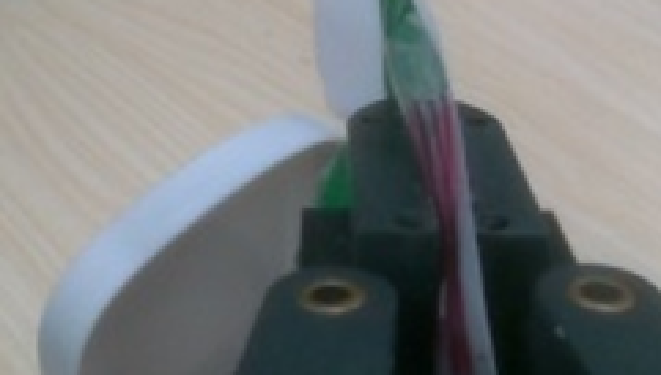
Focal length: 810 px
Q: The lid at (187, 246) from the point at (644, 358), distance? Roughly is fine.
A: 0.09 m
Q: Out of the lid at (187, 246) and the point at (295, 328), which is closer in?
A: the point at (295, 328)
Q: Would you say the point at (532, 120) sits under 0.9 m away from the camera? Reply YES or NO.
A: YES
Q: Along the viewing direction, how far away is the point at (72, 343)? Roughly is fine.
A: 0.13 m
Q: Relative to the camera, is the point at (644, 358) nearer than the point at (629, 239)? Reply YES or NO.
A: YES
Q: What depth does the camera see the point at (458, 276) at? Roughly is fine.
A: 0.08 m
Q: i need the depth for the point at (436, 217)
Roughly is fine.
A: 0.08 m
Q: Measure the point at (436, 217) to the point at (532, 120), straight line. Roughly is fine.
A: 0.34 m
